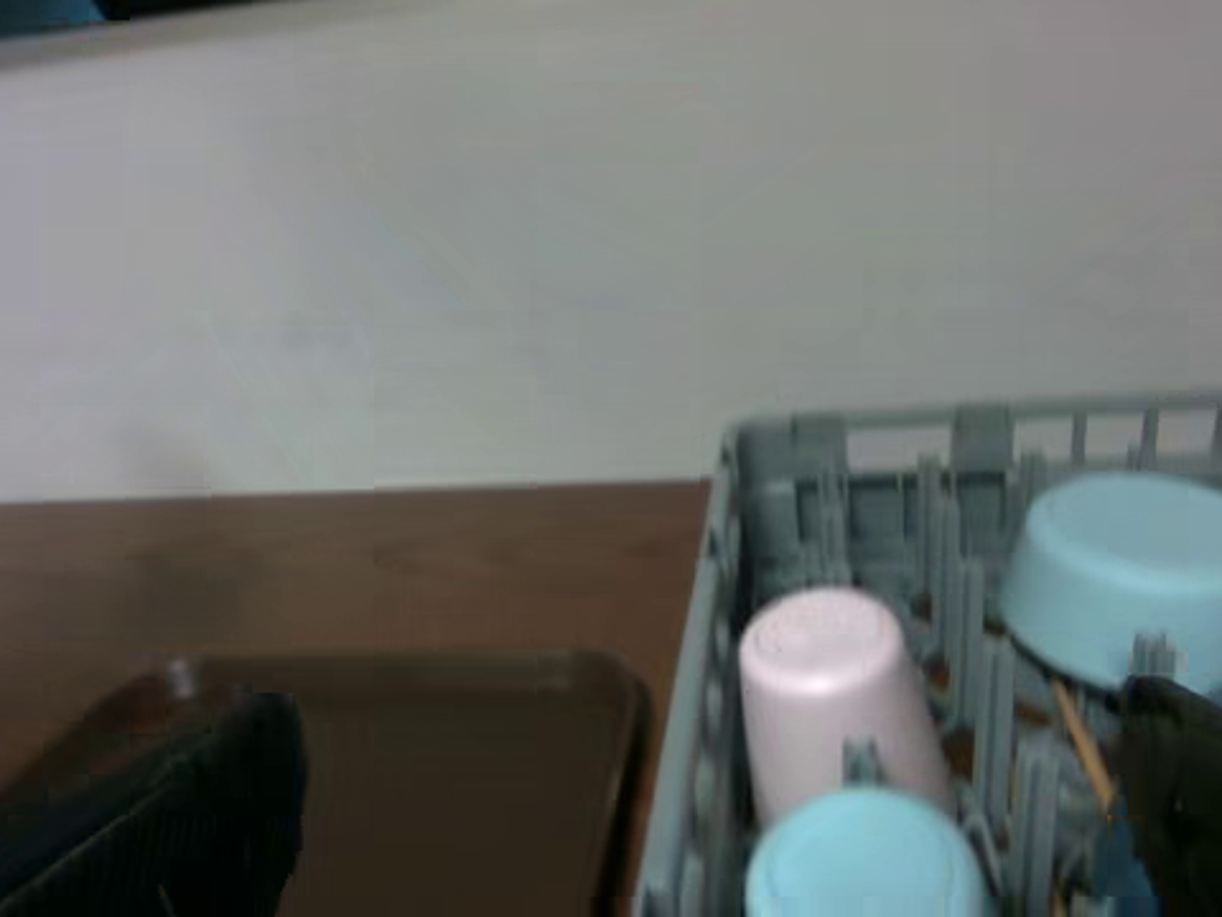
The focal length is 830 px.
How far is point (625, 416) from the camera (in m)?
0.644
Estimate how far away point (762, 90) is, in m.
0.539
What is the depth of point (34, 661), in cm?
51.4
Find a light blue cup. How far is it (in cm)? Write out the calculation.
Pixel: (866, 854)
Edge pixels: (757, 852), (971, 852)
Size in the image = 971 - 757 = 214 px
Actual size ≈ 5.2 cm
Distance from the camera = focal length * actual size / size in the image = 830 * 5.2 / 214 = 20.2 cm
